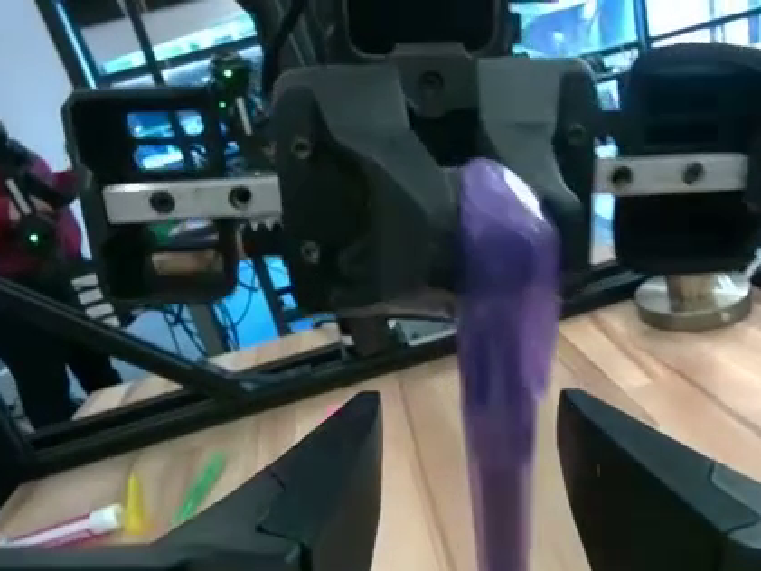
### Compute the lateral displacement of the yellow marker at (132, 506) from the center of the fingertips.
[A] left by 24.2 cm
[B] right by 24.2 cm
A

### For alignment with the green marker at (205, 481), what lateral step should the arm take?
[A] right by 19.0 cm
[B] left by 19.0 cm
B

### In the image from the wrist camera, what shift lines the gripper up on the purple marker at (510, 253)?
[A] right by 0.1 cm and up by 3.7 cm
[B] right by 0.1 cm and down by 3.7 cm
A

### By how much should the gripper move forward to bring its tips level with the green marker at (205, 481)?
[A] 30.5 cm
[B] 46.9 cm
A

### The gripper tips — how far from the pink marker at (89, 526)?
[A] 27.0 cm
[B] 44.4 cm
B

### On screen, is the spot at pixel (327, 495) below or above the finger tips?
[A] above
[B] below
B

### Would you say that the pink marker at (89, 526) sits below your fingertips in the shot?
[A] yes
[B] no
A

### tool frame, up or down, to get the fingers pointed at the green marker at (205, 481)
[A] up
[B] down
B

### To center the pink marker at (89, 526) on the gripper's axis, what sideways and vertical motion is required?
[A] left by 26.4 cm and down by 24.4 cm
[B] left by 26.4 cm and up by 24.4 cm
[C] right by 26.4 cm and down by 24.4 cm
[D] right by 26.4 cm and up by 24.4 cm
A

